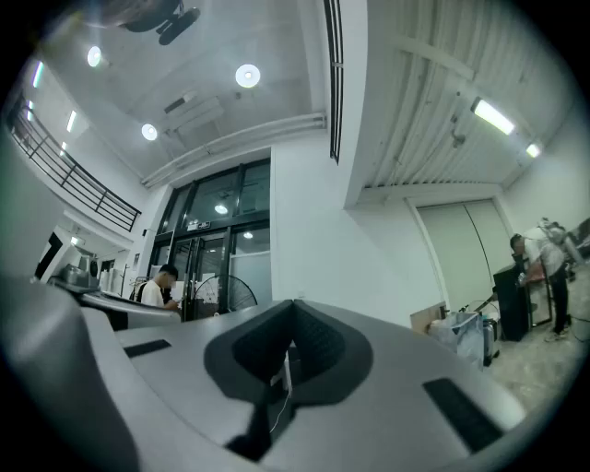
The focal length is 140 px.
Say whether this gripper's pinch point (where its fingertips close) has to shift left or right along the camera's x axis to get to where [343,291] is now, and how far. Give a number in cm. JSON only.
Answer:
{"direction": "right", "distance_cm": 58.9}

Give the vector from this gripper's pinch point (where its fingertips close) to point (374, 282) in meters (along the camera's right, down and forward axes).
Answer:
(0.992, 0.572, 1.435)

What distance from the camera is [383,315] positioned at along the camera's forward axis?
135.4 cm

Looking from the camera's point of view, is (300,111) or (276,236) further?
(300,111)

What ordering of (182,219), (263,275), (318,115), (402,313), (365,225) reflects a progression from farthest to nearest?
(182,219), (318,115), (263,275), (365,225), (402,313)

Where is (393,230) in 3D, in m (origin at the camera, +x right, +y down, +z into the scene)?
(1.413, -0.037, 1.773)

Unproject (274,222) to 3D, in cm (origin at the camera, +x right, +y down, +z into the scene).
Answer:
(-33.5, -15.5, 214.4)

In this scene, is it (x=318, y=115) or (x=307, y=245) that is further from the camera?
(x=318, y=115)

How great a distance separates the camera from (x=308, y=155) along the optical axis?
2.717m

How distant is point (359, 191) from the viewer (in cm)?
173.0

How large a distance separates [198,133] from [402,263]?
5.374m

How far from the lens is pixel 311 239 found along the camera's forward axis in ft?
6.328

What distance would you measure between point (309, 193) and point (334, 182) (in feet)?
1.581

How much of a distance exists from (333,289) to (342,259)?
396 millimetres

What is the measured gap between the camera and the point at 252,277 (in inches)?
85.18

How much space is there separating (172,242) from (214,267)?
5.115 ft

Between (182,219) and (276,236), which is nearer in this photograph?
(276,236)

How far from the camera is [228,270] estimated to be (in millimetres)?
2255

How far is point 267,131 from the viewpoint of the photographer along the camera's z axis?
296.9 centimetres

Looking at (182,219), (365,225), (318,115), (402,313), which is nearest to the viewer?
(402,313)

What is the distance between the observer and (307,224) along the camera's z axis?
2.035 metres

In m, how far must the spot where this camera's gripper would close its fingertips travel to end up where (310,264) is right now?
1.731

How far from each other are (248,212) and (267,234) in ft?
2.300

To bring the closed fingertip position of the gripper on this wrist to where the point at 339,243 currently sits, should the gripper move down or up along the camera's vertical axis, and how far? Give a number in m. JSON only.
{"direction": "down", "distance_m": 0.100}

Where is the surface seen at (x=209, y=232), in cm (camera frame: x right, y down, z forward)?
(-181.6, 0.5, 266.0)

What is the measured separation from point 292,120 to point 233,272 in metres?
3.549

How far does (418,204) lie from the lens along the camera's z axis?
1939 mm
